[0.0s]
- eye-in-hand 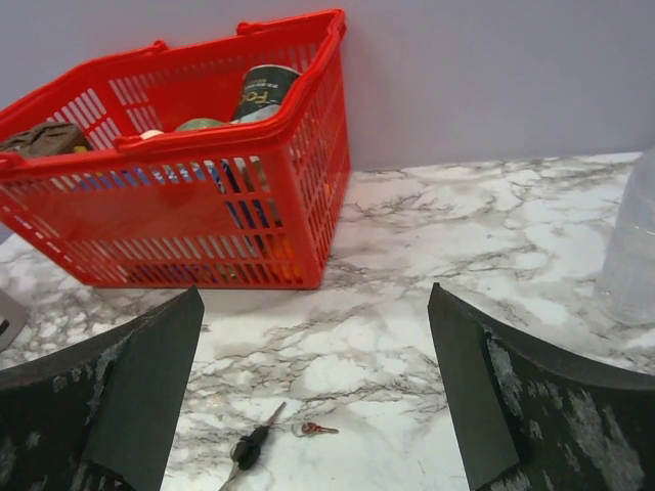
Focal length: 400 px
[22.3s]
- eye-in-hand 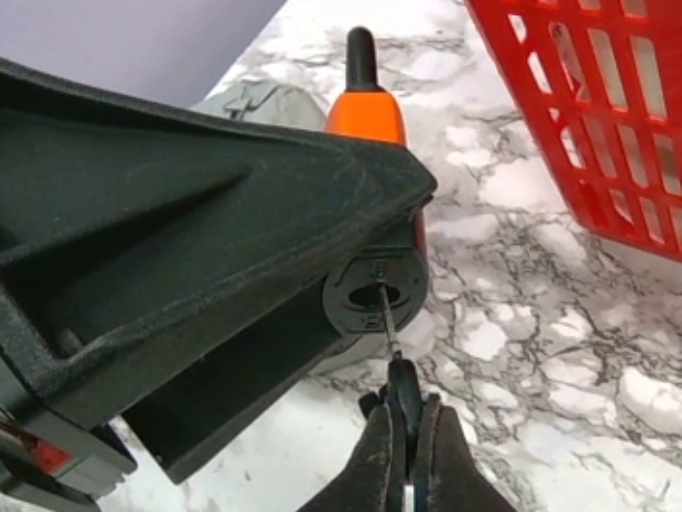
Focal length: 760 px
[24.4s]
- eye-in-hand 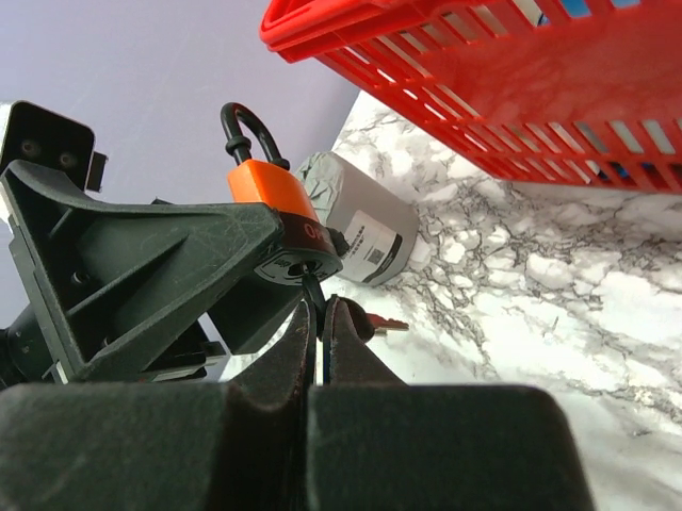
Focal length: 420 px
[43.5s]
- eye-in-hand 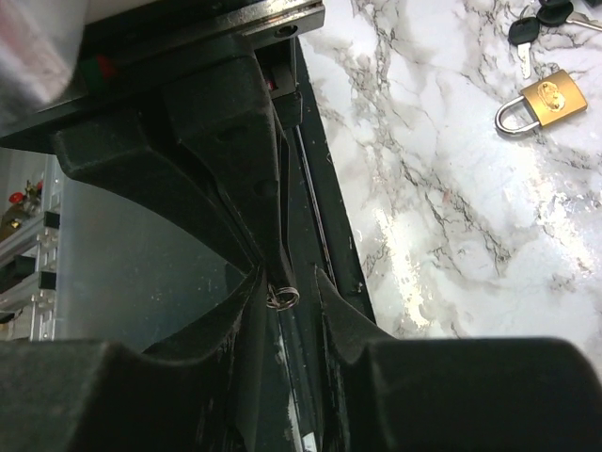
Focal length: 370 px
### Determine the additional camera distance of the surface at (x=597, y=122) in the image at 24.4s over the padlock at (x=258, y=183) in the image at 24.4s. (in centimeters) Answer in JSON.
{"answer_cm": 7.1}

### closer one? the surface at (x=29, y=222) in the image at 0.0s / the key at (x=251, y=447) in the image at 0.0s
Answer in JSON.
{"answer": "key at (x=251, y=447) in the image at 0.0s"}

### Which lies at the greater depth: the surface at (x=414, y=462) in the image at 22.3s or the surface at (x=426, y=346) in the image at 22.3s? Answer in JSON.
{"answer": "surface at (x=426, y=346) in the image at 22.3s"}

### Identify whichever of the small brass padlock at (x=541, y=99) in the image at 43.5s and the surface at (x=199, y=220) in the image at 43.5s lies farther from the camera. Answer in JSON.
{"answer": "small brass padlock at (x=541, y=99) in the image at 43.5s"}

